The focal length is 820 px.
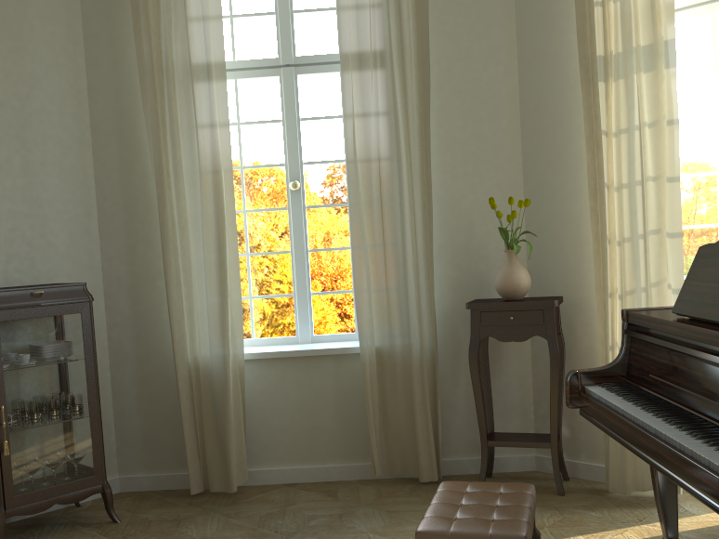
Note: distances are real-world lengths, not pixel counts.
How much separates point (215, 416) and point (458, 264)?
1.79m

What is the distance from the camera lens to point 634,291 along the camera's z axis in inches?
180

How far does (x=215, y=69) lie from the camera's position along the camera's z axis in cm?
499

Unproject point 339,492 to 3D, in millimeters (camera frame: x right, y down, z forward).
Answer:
(-122, 1361, 4988)

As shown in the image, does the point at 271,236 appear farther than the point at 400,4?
Yes

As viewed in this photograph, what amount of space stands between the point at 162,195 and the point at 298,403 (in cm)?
156

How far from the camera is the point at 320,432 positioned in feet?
17.2

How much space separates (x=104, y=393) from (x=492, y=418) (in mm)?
2455

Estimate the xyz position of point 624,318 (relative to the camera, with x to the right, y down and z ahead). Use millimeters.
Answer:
(1102, 205, 3484)

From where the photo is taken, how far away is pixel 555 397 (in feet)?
15.4

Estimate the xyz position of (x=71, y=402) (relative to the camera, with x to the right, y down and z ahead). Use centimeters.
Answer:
(-158, 73, 444)

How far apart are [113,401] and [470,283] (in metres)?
2.40

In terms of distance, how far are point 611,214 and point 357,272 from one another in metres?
1.49

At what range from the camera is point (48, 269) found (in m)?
4.93

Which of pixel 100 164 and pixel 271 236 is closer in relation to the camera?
pixel 100 164

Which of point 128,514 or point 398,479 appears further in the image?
point 398,479

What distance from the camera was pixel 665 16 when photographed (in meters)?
4.36

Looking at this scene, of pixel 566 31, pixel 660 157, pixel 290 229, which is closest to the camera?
pixel 660 157

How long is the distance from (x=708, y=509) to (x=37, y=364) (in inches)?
143

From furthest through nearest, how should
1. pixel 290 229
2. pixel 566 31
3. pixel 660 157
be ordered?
1. pixel 290 229
2. pixel 566 31
3. pixel 660 157

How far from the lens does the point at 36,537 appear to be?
4.41 metres

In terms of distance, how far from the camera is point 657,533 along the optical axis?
405 cm

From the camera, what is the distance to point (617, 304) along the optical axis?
15.2 ft
